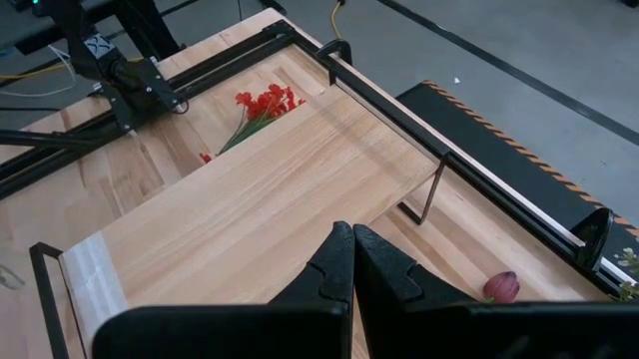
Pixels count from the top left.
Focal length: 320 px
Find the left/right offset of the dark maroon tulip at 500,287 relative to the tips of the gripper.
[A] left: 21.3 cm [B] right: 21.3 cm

B

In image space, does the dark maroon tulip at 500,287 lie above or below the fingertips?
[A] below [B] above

A

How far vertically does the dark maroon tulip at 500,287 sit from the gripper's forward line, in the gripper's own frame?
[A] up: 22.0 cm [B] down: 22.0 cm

B

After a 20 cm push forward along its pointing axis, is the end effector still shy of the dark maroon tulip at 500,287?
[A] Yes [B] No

A

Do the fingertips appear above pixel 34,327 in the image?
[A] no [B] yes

B

